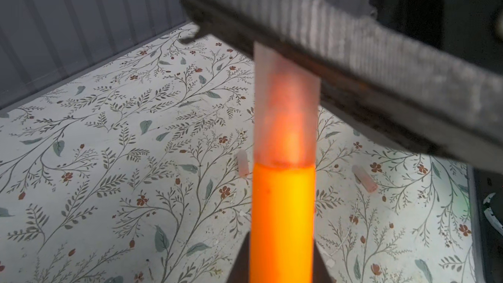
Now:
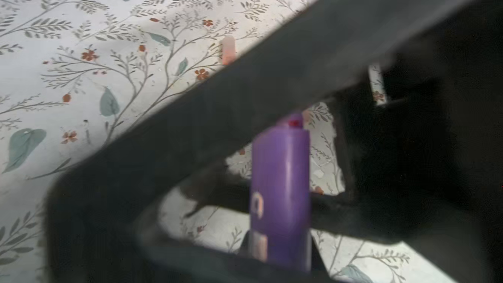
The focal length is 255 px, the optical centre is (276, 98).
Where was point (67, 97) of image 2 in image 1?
[132, 243]
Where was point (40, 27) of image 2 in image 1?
[106, 186]
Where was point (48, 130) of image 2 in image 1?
[124, 275]
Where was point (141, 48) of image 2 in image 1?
[177, 181]
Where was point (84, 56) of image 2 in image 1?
[138, 202]
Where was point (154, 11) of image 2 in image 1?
[182, 143]
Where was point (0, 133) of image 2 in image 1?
out of view
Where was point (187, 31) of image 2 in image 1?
[208, 153]
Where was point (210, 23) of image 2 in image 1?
[225, 139]
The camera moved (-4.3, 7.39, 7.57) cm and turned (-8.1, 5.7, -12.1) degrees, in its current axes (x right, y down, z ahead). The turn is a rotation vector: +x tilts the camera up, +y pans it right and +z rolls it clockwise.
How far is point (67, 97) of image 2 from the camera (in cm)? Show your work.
Same point in image 1: (132, 243)
Lens distortion: small, but non-square pixels can throw off triangulation
Estimated depth ≈ 21.5 cm
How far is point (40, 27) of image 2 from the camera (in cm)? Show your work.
Same point in image 1: (106, 186)
Lens distortion: small, but non-square pixels can throw off triangulation
Estimated depth ≈ 24.9 cm
